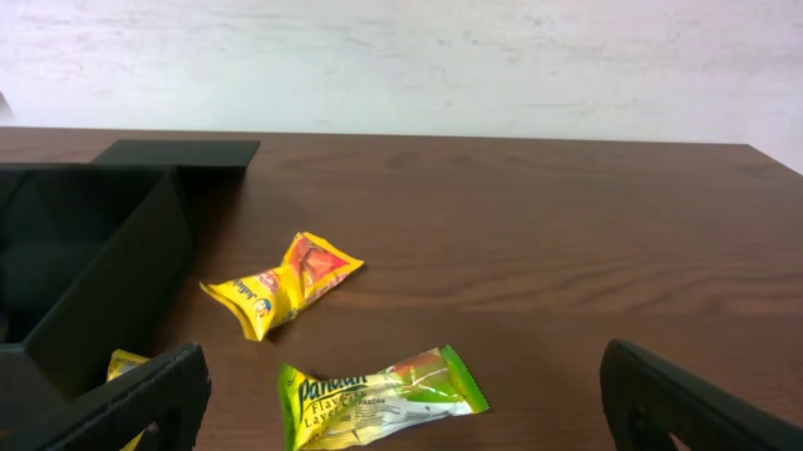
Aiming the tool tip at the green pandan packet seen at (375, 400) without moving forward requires 1.4 cm left and 12.5 cm down.
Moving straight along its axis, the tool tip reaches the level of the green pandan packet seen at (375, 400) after 10.5 cm.
